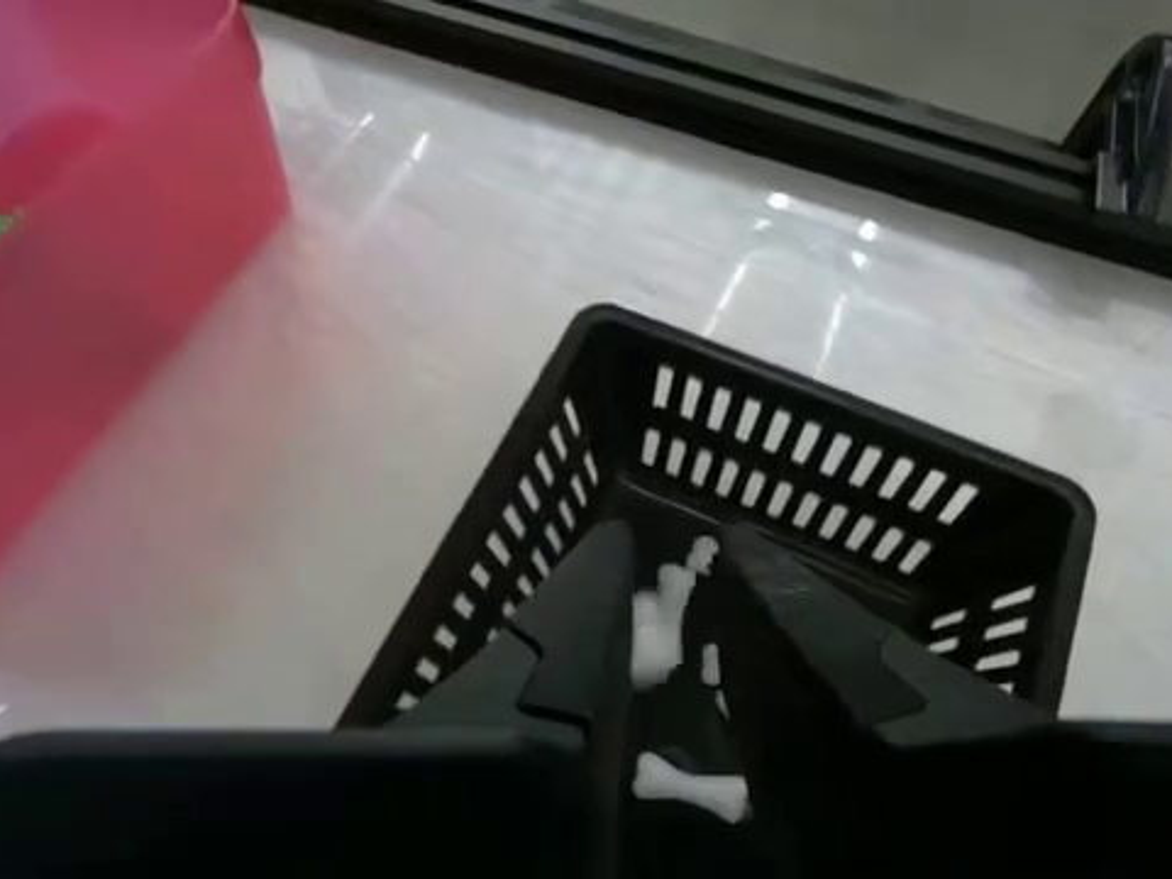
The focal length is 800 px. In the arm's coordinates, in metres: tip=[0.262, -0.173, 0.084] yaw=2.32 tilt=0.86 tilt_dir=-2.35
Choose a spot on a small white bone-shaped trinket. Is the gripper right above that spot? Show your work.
Small white bone-shaped trinket: at (675, 599)
Going straight down, the gripper lands at: (675, 689)
Error right in the picture ~ 0.001 m
Error up in the picture ~ 0.021 m
Picture right, in the arm's axes = (cos(yaw), sin(yaw)) = (cos(2.32), sin(2.32)) = (-0.681, 0.732)
Picture up, in the arm's axes = (-sin(yaw), cos(yaw)) = (-0.732, -0.681)
Move = error right * picture right + error up * picture up = 0.001 * (-0.681, 0.732) + 0.021 * (-0.732, -0.681) = (-0.016, -0.014) m
Goal = tip + move = (0.262, -0.173) + (-0.016, -0.014) = (0.246, -0.187) m
Length of the move = sqrt((-0.016)**2 + (-0.014)**2) = 0.021 m
Lined up (within 0.02 m)? 0.021 >= 0.02, so no
